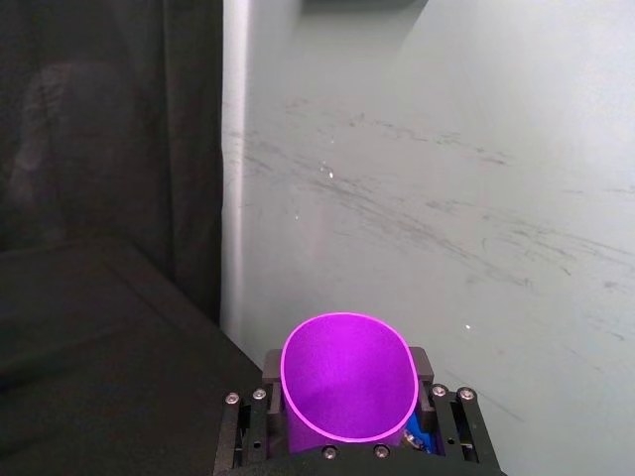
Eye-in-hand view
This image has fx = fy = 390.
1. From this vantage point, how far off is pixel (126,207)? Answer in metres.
I'd say 0.78 metres.
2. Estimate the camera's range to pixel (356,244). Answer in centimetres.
Pixel (356,244) sits about 71 centimetres away.
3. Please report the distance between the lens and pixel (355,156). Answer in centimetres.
Its depth is about 67 centimetres.
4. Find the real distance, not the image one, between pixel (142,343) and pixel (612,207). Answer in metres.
~0.58 metres
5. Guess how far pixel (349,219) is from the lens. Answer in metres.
Looks like 0.71 metres.
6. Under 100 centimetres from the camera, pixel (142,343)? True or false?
True.
